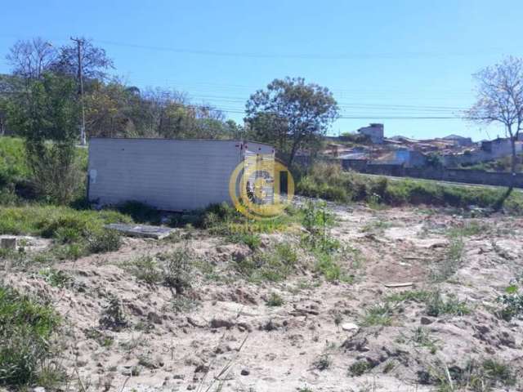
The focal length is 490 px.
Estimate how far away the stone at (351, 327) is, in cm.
677.3
